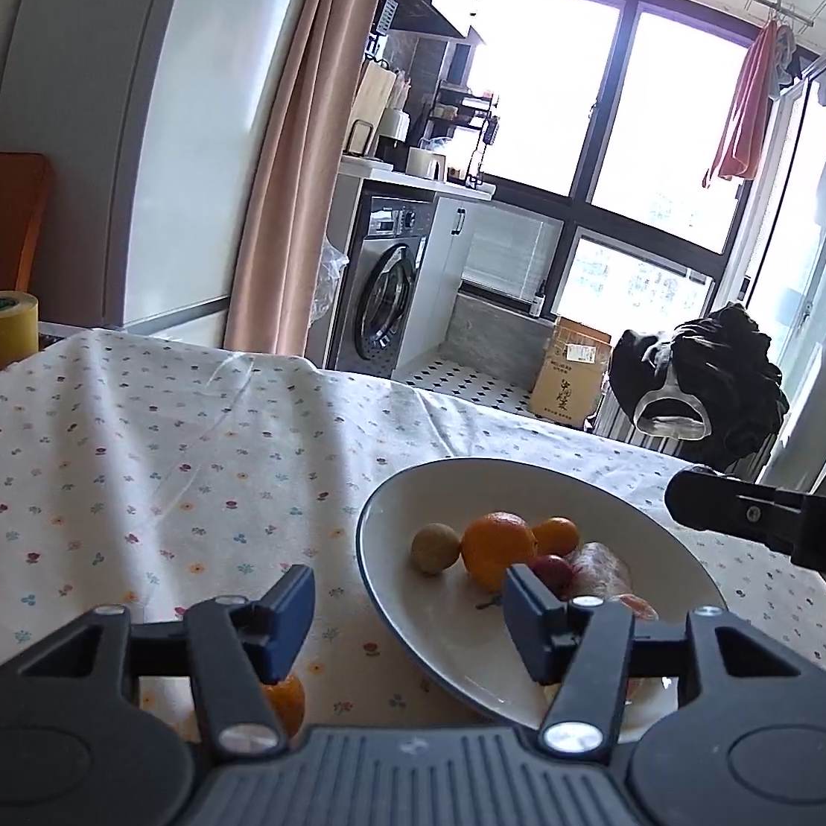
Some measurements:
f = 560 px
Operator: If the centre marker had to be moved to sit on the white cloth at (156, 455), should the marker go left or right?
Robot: left
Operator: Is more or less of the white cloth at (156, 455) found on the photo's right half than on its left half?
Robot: less
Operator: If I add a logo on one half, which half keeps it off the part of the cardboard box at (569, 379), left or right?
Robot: left
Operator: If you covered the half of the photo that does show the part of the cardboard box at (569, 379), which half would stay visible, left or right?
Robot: left
